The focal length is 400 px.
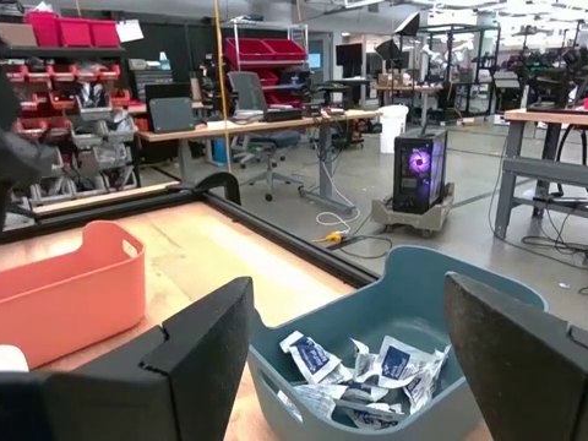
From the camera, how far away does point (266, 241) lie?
23.69 inches

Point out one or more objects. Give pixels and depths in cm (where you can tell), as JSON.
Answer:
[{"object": "teal tray", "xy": [490, 276]}, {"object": "blue-marked packets", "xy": [361, 373], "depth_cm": 30.2}]

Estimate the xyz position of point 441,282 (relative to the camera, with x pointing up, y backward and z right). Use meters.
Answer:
(-0.056, -0.355, 0.135)

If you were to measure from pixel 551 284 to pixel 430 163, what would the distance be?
1019mm

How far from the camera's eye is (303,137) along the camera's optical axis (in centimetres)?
513.6

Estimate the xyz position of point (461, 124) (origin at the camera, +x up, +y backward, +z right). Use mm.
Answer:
(1413, -5708, 2464)

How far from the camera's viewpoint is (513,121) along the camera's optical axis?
2.370 meters

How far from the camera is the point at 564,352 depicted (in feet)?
0.201

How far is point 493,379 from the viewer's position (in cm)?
8.0

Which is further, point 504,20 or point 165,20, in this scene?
point 504,20

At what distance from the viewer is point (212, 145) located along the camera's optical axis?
4941mm

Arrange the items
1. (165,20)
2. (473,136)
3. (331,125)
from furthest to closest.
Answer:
1. (473,136)
2. (165,20)
3. (331,125)

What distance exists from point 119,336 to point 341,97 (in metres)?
5.296

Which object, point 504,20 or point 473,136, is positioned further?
point 473,136

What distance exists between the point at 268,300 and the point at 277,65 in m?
5.241

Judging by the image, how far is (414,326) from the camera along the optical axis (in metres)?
0.372

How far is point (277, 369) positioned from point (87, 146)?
226.7 centimetres

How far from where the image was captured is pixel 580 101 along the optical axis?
7.456ft
